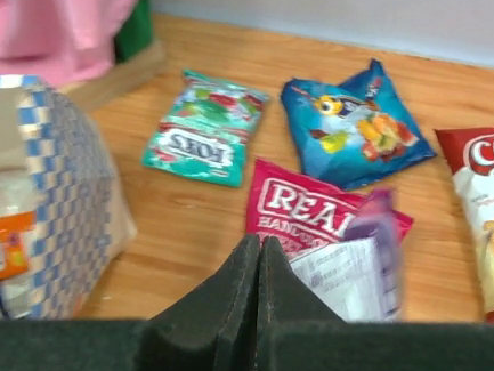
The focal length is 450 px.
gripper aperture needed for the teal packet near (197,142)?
11.5 centimeters
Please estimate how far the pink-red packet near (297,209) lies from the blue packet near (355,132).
14.4 centimeters
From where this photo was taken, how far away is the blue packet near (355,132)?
58.6 centimeters
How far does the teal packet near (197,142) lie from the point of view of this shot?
60.0 centimeters
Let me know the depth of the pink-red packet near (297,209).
51.7 centimeters
